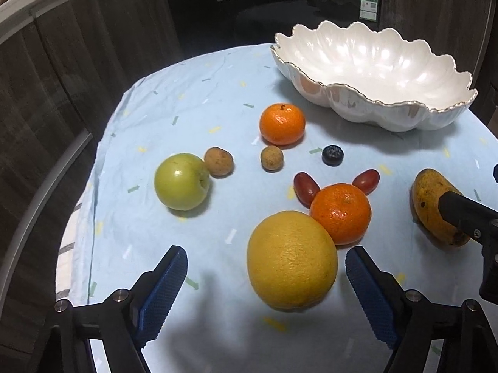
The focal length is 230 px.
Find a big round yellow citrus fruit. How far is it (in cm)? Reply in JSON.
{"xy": [292, 256], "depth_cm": 11.2}
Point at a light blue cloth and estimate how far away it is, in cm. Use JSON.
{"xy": [225, 356], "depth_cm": 12.0}
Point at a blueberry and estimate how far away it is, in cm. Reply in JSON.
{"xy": [332, 155], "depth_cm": 20.9}
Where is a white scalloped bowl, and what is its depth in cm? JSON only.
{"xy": [389, 81], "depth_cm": 29.9}
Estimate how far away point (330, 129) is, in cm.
24.7
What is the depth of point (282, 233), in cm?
12.1
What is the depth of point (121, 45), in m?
0.440
